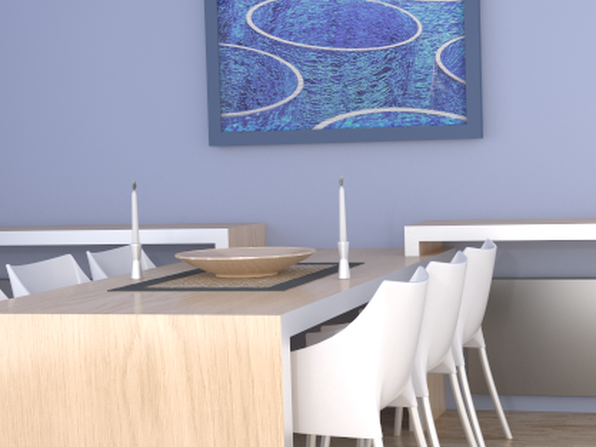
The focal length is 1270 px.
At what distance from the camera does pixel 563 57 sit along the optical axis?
5335 mm

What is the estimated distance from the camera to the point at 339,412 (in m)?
3.44

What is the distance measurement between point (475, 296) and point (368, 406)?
1.28 metres

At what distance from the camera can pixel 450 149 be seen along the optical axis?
552cm

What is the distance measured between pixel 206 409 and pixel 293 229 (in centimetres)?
242

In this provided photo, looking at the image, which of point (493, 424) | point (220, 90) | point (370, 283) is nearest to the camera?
point (370, 283)

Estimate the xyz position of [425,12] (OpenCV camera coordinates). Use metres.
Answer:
(0.55, -0.91, 5.45)

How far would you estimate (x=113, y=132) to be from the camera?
19.7 feet

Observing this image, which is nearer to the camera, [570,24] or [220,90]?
[570,24]

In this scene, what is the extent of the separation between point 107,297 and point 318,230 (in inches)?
76.9

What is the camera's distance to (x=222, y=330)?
3.37 metres

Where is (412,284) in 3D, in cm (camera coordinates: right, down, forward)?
(32, 17, 348)

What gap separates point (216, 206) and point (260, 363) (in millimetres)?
2591

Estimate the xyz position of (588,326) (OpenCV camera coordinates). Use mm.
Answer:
(1227, 436, 5291)

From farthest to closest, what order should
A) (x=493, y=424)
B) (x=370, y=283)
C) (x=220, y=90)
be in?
(x=220, y=90), (x=493, y=424), (x=370, y=283)

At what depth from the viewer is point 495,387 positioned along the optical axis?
4953 mm

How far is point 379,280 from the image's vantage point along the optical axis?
168 inches

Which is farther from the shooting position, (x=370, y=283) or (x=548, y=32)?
(x=548, y=32)

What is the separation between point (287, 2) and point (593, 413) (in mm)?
2243

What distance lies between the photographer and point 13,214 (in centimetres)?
621

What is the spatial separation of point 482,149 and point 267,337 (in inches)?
94.3

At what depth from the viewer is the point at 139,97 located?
5.97 meters

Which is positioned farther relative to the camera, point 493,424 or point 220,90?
point 220,90
